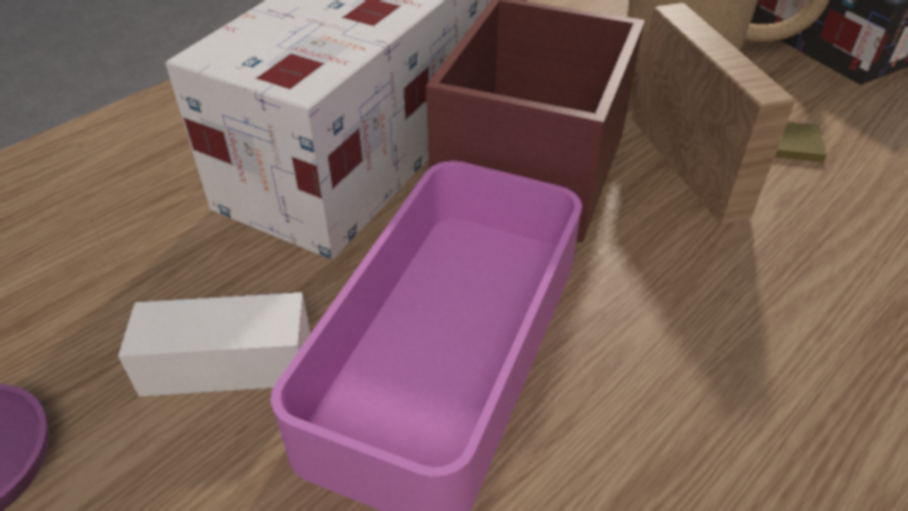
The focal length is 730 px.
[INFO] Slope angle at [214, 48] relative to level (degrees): 0
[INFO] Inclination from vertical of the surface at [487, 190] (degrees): 0
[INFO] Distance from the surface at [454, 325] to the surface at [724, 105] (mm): 154
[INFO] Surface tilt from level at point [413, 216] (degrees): 89
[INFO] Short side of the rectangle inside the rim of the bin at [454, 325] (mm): 63
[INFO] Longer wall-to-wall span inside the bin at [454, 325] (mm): 139
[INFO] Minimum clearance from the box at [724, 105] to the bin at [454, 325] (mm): 76
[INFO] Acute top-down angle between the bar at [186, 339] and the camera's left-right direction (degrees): 5
